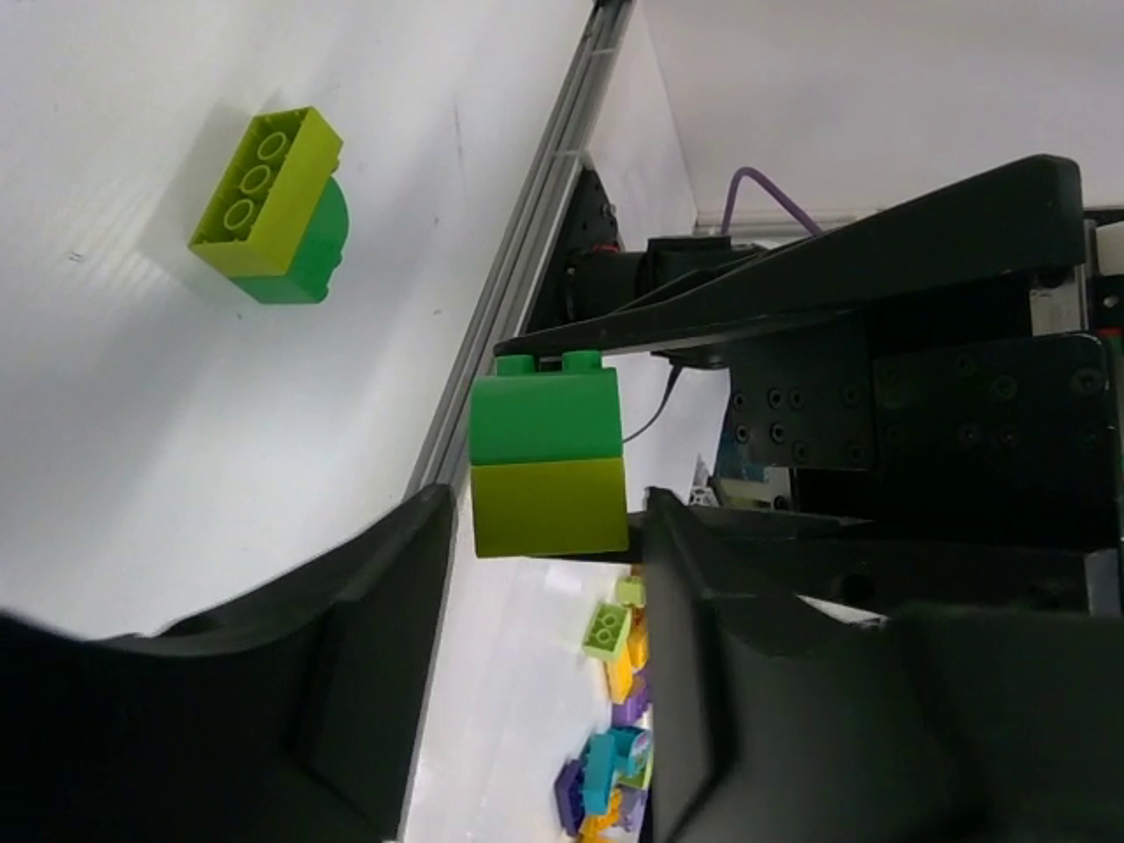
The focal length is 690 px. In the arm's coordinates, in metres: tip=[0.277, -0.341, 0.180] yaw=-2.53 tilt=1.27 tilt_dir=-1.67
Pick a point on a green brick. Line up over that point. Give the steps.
Green brick: at (529, 417)
Going straight down, the gripper lands at: (534, 504)
Error right in the image ≈ -0.004 m
Error up in the image ≈ 0.019 m
Image right, in the arm's axes = (cos(yaw), sin(yaw)) = (cos(-2.53), sin(-2.53)) = (-0.819, -0.574)
Image up, in the arm's axes = (-sin(yaw), cos(yaw)) = (0.574, -0.819)
Move = error right × image right + error up × image up = -0.004 × (-0.819, -0.574) + 0.019 × (0.574, -0.819) = (0.014, -0.013) m
New position = tip + move = (0.277, -0.341) + (0.014, -0.013) = (0.291, -0.354) m
Distance to move = √(0.014² + (-0.013)²) = 0.019 m
Lined up to begin with (within 0.02 m)? 0.019 < 0.02, so yes
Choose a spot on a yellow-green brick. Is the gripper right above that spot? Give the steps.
Yellow-green brick: at (248, 236)
Going straight down, the gripper lands at: (534, 504)
Error right in the image ≈ 0.044 m, after correcting for the viewing angle (in raw pixels, the point is left of the landing spot)
Error up in the image ≈ 0.077 m
Image right, in the arm's axes = (cos(yaw), sin(yaw)) = (cos(-2.53), sin(-2.53)) = (-0.819, -0.574)
Image up, in the arm's axes = (-sin(yaw), cos(yaw)) = (0.574, -0.819)
Move = error right × image right + error up × image up = 0.044 × (-0.819, -0.574) + 0.077 × (0.574, -0.819) = (0.008, -0.088) m
New position = tip + move = (0.277, -0.341) + (0.008, -0.088) = (0.285, -0.429) m
Distance to move = √(0.008² + (-0.088)²) = 0.088 m
Lined up (within 0.02 m)? 0.088 ≥ 0.02, so no
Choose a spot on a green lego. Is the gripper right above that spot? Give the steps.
Green lego: at (302, 285)
Going straight down, the gripper lands at: (534, 504)
Error right in the image ≈ 0.063 m, after correcting for the viewing angle (in raw pixels, the point is left of the landing spot)
Error up in the image ≈ 0.061 m
Image right, in the arm's axes = (cos(yaw), sin(yaw)) = (cos(-2.53), sin(-2.53)) = (-0.819, -0.574)
Image up, in the arm's axes = (-sin(yaw), cos(yaw)) = (0.574, -0.819)
Move = error right × image right + error up × image up = 0.063 × (-0.819, -0.574) + 0.061 × (0.574, -0.819) = (-0.017, -0.086) m
New position = tip + move = (0.277, -0.341) + (-0.017, -0.086) = (0.260, -0.427) m
Distance to move = √((-0.017)² + (-0.086)²) = 0.088 m
Lined up (within 0.02 m)? 0.088 ≥ 0.02, so no
